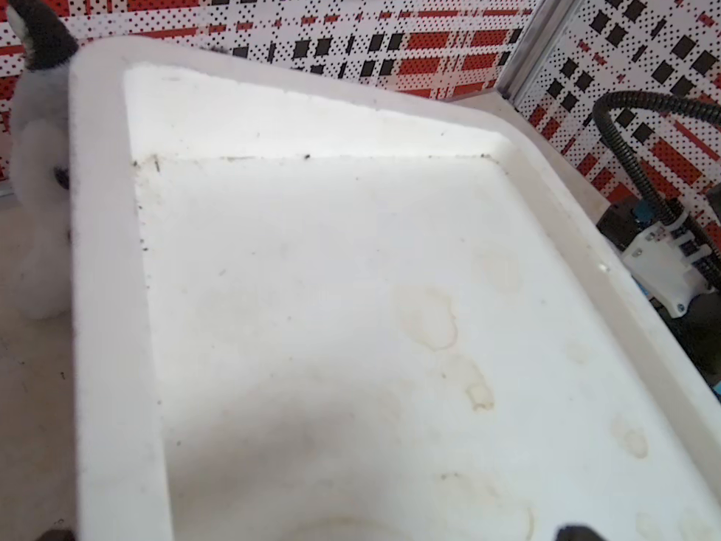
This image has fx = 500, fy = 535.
Question: Work out which of the surface at (107, 311) and the surface at (439, 111) is closer to the camera.
Answer: the surface at (107, 311)

Question: distance from camera to the surface at (639, 1)? (in centimetres)
Answer: 65.2 cm

Question: How far do you reckon the surface at (123, 126) is from the surface at (125, 104)? (in centimetres)
Answer: 0.9 cm

Question: For the log: distance between the surface at (199, 336) and the surface at (439, 111)? (in centimetres)
Answer: 14.2 cm

Question: How far from the camera would you say the surface at (199, 336) is? (in centimetres)
Answer: 11.7 cm

Question: What is the Euclidean distance between the surface at (639, 1) and the surface at (360, 385)? (in centimetres)
Answer: 70.6 cm

Question: How far is the surface at (360, 385) from me, looking through this camera? (in centimetres)
Answer: 13.3 cm

Question: Quick one: depth of the surface at (125, 104)? (in centimetres)
Answer: 12.5 cm

